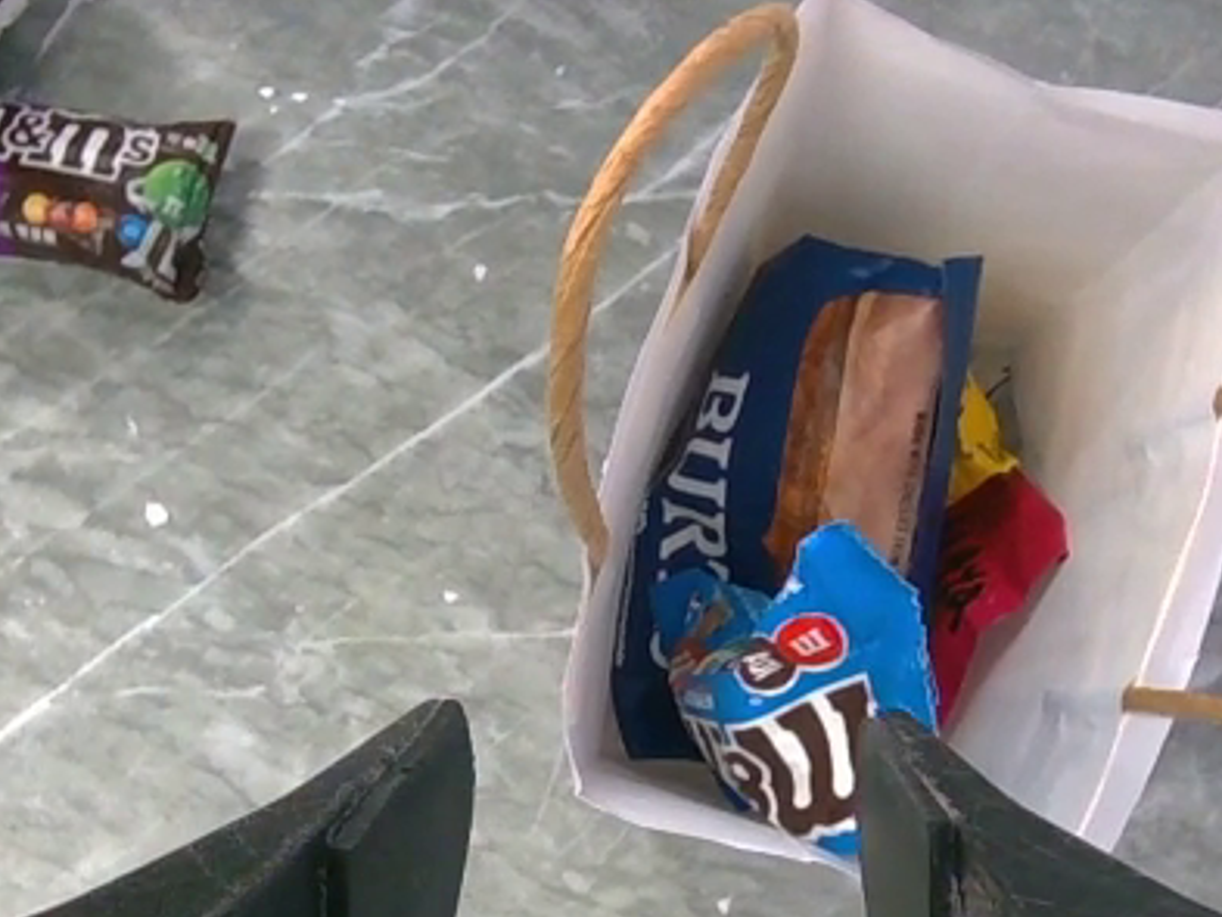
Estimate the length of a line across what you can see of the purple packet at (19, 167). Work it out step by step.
Real span ≈ 4.8 cm
Endpoints: (5, 254), (30, 103)
Apparent span = √((30 − 5)² + (254 − 103)²) = 153 px
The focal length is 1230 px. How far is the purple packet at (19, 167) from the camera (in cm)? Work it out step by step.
Distance = focal length × real span ÷ apparent span = 1230 × 4.8 ÷ 153 = 38.6 cm
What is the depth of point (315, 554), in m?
0.395
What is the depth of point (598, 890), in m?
0.395
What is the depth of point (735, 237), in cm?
23.9
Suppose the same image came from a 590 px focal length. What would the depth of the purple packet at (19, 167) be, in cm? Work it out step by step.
Distance = focal length × real span ÷ apparent span = 590 × 4.8 ÷ 153 = 18.5 cm
